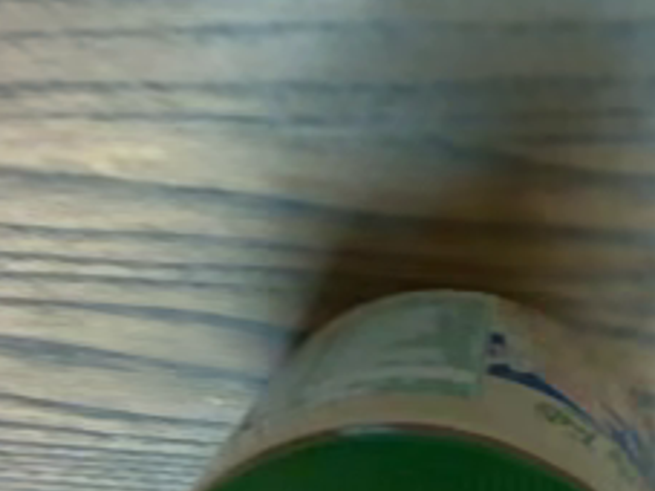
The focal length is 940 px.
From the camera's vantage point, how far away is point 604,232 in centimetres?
14.7

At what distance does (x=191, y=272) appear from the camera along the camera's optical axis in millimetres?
163

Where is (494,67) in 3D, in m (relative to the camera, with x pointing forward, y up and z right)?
(0.145, 0.028, 0.027)

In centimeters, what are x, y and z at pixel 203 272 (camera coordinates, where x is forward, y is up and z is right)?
(16.2, -0.5, -2.0)

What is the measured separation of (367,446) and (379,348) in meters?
0.033

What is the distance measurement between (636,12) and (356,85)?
0.147ft

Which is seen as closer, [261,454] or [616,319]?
[261,454]

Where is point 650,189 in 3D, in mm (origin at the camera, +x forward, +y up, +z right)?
(144, 9, 51)

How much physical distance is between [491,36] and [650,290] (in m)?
0.048

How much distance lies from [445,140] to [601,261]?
32 mm

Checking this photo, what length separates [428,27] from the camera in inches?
5.74

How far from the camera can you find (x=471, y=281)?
0.502 feet

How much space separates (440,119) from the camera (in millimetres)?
148

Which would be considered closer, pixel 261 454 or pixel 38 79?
pixel 261 454

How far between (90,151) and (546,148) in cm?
7.5

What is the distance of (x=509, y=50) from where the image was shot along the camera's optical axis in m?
0.144

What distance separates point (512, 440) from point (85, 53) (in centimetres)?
9.8

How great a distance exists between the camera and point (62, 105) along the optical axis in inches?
6.34

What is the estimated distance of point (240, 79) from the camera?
6.06 inches

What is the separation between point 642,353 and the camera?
0.149 metres
